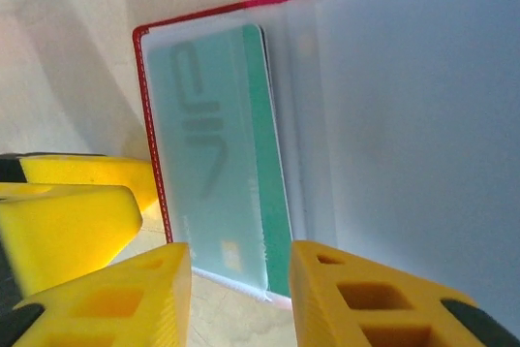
What distance along the pointing axis separates the jaws from the teal card at pixel column 214, row 127? In inches, please. Digits only.

2.1

Give the horizontal offset in the image from the fingertips to the teal card at pixel column 214, row 127. In inches, please. Digits only. Use signs: + is right.

-0.3

